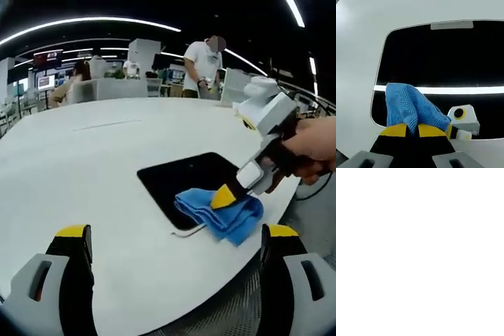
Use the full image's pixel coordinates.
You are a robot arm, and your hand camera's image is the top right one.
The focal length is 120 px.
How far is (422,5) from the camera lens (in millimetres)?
187

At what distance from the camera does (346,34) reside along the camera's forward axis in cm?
25.3

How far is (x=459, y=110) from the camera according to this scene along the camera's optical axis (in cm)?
12.4

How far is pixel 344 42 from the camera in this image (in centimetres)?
24.6

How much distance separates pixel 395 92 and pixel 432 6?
171 millimetres

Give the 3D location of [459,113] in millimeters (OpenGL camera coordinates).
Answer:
(45, -33, -124)

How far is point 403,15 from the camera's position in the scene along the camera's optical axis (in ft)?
0.643

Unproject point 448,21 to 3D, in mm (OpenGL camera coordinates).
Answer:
(47, 96, -159)

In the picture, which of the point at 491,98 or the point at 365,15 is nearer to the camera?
the point at 491,98

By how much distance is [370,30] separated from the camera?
0.218 m

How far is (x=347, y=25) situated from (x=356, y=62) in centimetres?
17.4

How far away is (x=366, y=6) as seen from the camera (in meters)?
0.265

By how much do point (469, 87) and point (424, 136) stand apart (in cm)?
7.6

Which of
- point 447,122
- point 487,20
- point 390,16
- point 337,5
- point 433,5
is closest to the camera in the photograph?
point 447,122

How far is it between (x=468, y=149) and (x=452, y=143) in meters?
0.022

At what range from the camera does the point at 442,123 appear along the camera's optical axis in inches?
4.40

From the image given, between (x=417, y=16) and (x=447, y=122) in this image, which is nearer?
(x=447, y=122)

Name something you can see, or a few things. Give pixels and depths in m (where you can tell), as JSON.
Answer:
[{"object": "blue cloth", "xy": [407, 106], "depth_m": 0.112}, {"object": "mirror", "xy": [454, 59]}]
